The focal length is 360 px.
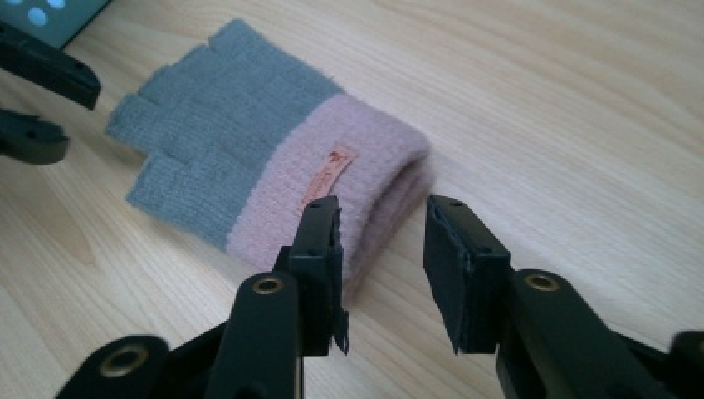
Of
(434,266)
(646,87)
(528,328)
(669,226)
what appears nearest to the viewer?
(528,328)

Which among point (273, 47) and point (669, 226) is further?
point (273, 47)

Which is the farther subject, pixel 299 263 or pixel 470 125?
pixel 470 125

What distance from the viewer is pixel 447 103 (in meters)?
0.185

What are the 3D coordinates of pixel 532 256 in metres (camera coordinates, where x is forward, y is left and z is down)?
(0.155, -0.078, 0.024)

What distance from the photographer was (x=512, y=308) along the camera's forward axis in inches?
2.70

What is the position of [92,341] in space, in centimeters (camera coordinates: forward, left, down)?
(16.7, 12.0, 6.6)

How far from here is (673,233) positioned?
0.151 metres

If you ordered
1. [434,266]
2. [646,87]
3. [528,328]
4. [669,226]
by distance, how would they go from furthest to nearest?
[646,87], [669,226], [434,266], [528,328]

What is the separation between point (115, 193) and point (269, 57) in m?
0.111

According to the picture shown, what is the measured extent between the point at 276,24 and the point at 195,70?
0.057 metres

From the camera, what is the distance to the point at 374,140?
5.42 inches

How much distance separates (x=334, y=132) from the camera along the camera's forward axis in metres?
0.142

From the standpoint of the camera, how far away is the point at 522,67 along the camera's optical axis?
18.7 cm

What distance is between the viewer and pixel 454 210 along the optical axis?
0.310 ft

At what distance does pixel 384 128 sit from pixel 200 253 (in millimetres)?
107

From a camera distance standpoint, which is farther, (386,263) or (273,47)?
(273,47)

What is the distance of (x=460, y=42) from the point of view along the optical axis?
0.197 m

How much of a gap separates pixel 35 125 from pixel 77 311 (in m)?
0.089

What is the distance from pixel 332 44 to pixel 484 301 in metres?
0.177

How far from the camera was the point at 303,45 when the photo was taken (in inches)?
8.25

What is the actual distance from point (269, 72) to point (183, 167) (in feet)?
0.222

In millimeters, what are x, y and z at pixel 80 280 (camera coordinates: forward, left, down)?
(178, 135, 40)
